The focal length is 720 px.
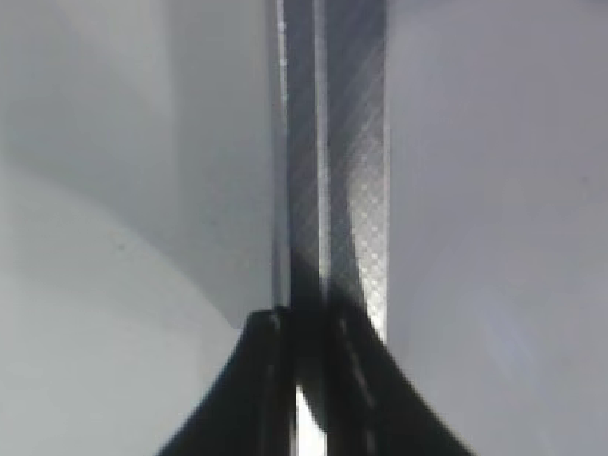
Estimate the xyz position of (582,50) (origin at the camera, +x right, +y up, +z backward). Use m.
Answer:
(0.052, 0.033, -0.135)

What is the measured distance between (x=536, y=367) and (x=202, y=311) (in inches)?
2.96

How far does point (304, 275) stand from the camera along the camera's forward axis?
14.2 cm

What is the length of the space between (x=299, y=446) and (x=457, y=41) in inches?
3.42

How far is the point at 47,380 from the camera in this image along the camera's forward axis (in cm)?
15.2

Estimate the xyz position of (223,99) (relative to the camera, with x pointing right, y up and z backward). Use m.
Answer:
(-0.015, 0.023, -0.130)

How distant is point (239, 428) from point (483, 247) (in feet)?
0.27

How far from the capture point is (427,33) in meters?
0.13

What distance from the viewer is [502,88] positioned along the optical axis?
0.446 ft

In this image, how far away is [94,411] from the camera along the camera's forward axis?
0.16m

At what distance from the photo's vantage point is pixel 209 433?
0.272 ft

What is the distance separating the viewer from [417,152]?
0.457 ft

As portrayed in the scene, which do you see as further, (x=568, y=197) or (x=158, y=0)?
(x=568, y=197)

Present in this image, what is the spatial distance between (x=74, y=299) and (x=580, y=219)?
103 millimetres

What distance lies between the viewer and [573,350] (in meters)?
0.16

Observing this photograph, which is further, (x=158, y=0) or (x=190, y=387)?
(x=190, y=387)

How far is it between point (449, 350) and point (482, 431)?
0.02 metres

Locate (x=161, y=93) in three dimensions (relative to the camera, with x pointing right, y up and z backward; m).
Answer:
(-0.026, 0.024, -0.128)

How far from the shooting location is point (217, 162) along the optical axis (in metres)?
0.14
